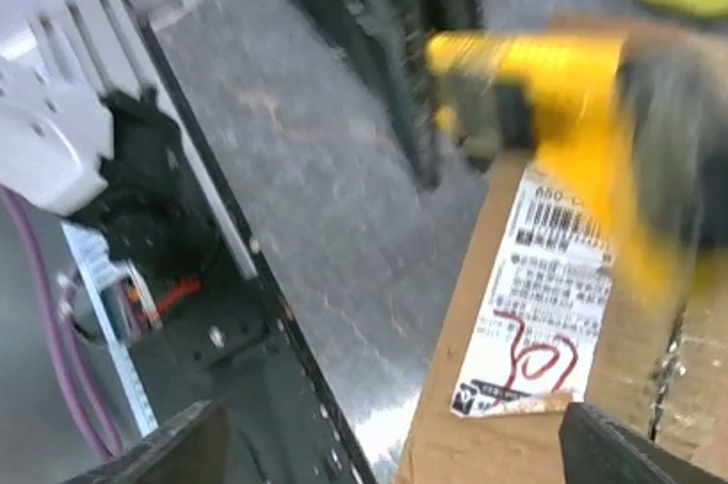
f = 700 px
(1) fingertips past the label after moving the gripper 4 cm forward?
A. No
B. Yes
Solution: A. No
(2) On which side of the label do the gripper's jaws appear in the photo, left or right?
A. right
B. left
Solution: B. left
